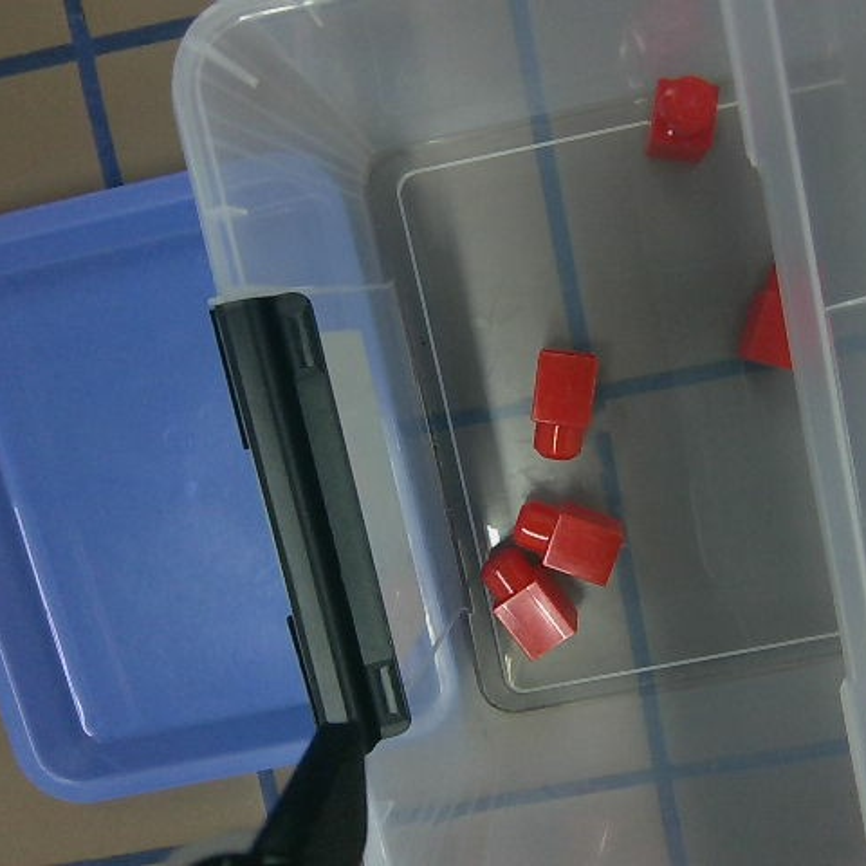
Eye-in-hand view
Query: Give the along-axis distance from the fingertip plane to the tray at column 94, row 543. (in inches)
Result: ~12.7 in
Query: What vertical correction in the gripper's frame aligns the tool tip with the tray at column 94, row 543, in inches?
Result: Down: 1.7 in
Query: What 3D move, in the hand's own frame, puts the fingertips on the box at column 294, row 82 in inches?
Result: Left: 4.5 in, up: 7.0 in, forward: 7.5 in
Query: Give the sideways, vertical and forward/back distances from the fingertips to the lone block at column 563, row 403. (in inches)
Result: Left: 0.3 in, up: 1.7 in, forward: 10.9 in
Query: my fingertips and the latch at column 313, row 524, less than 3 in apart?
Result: No
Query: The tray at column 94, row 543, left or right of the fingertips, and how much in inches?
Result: Left: 11.0 in
